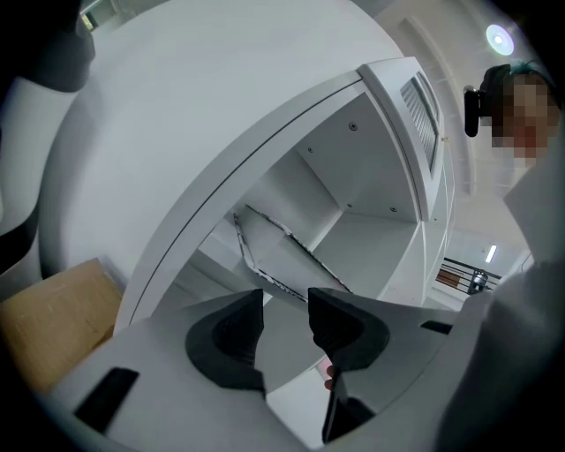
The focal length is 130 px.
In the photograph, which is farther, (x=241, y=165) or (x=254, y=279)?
(x=254, y=279)

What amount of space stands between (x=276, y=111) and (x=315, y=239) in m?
0.352

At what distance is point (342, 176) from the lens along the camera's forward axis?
274mm

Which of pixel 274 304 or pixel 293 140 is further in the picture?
pixel 274 304

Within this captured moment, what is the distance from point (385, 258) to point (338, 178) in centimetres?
20.0

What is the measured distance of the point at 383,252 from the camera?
8.90 inches

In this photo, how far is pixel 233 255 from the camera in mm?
91

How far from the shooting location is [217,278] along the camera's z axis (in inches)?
12.35

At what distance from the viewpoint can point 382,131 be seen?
0.135 metres

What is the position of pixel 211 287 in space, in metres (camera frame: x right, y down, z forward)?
(-0.189, 0.164, 0.309)

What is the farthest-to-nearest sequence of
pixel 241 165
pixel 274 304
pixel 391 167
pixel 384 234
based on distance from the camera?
pixel 274 304
pixel 384 234
pixel 391 167
pixel 241 165

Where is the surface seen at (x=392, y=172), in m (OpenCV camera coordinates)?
(0.179, -0.087, 0.173)

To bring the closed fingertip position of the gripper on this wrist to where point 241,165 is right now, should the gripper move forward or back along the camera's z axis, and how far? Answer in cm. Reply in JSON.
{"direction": "back", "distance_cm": 2.9}

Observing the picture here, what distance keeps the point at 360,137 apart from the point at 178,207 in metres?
0.243

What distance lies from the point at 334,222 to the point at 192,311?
0.402m

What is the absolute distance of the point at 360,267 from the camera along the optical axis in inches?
9.58

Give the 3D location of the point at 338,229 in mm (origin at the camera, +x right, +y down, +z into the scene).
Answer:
(159, 13, 364)

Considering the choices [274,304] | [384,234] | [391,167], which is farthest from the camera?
[274,304]

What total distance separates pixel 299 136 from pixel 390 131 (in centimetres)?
15.2

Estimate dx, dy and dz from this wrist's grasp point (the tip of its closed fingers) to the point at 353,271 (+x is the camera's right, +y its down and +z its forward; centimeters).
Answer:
(13.9, 4.2, 14.1)

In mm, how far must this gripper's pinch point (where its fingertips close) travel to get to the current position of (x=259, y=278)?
30

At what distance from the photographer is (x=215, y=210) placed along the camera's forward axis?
0.266 ft

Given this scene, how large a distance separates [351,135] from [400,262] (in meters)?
0.235

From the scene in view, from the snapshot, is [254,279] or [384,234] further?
[384,234]

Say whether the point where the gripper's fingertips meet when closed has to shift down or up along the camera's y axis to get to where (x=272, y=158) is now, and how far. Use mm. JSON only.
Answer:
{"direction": "up", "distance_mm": 101}

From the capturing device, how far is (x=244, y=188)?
8.5 cm

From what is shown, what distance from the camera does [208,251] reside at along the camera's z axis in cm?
8.5
